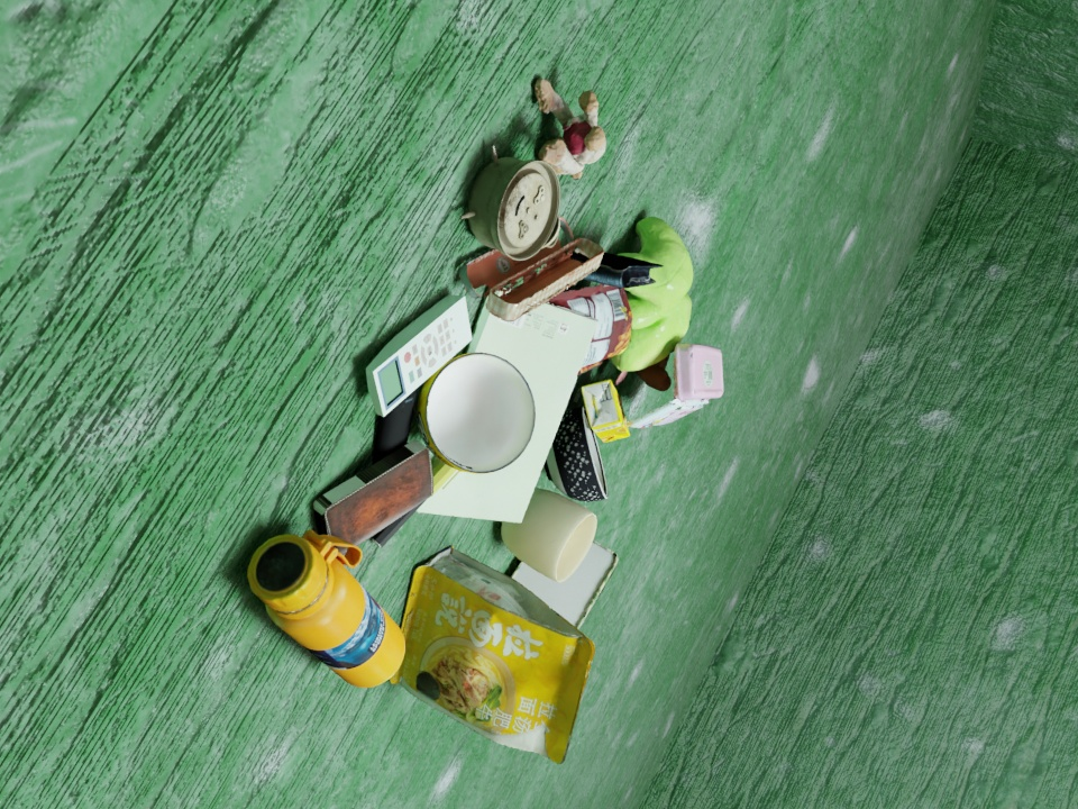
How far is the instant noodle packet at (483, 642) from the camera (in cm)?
114.2
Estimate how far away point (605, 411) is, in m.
1.319
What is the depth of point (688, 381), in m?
1.357
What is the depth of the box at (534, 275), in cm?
103.4
